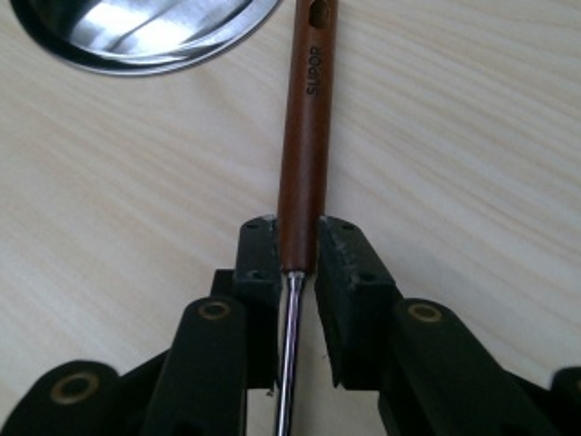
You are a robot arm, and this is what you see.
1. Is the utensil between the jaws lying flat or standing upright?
Flat
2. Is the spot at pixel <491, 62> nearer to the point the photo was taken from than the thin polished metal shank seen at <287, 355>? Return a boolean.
False
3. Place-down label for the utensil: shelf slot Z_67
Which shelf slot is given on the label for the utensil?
Shelf slot Z_67
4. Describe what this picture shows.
Black gripper jaws are on either side of a utensil with a brown wooden handle and a metal shank, on a pale wood-grain surface with part of a shiny metal object at the top left.
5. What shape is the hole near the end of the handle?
A rounded oval
